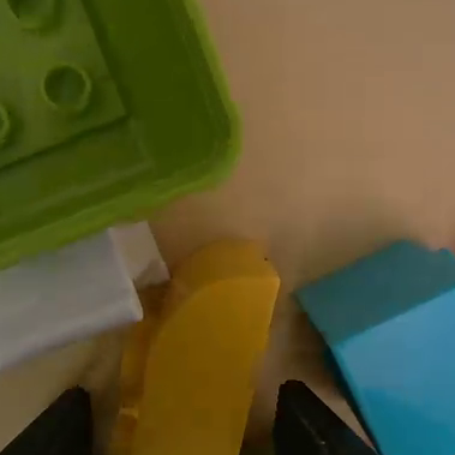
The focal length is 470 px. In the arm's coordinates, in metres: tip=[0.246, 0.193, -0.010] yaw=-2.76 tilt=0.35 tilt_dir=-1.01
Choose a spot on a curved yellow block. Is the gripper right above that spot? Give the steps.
Curved yellow block: at (203, 367)
Going straight down, the gripper lands at: (185, 410)
Gap right in the picture ≈ 0.003 m
Gap up in the picture ≈ 0.013 m
Picture right, in the arm's axes = (cos(yaw), sin(yaw)) = (cos(-2.76), sin(-2.76)) = (-0.928, -0.372)
Picture up, in the arm's axes = (-sin(yaw), cos(yaw)) = (0.372, -0.928)
Move = gap right · picture right + gap up · picture up = 0.003 · (-0.928, -0.372) + 0.013 · (0.372, -0.928) = (0.002, -0.013) m
Target = tip + move = (0.246, 0.193) + (0.002, -0.013) = (0.248, 0.180) m
Distance to move = √(0.002² + (-0.013)²) = 0.013 m
Lined up (within 0.02 m)? 0.013 < 0.02, so yes
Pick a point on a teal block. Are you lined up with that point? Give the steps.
Teal block: at (419, 349)
Going straight down, the gripper lands at: (185, 410)
Gap right in the picture ≈ 0.040 m
Gap up in the picture ≈ 0.017 m
Picture right, in the arm's axes = (cos(yaw), sin(yaw)) = (cos(-2.76), sin(-2.76)) = (-0.928, -0.372)
Picture up, in the arm's axes = (-sin(yaw), cos(yaw)) = (0.372, -0.928)
Move = gap right · picture right + gap up · picture up = 0.040 · (-0.928, -0.372) + 0.017 · (0.372, -0.928) = (-0.031, -0.031) m
Target = tip + move = (0.246, 0.193) + (-0.031, -0.031) = (0.215, 0.162) m
Distance to move = √((-0.031)² + (-0.031)²) = 0.044 m
Lined up (within 0.02 m)? 0.044 ≥ 0.02, so no
